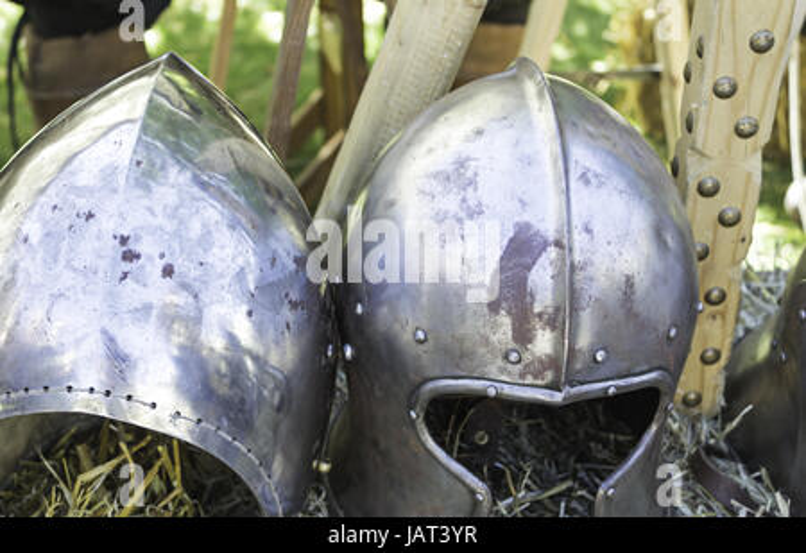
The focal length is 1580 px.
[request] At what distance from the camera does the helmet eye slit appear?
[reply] ~108.8 centimeters
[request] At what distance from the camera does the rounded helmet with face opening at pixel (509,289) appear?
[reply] ~88.3 centimeters
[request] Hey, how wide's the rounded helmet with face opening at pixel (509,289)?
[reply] ~20.8 centimeters
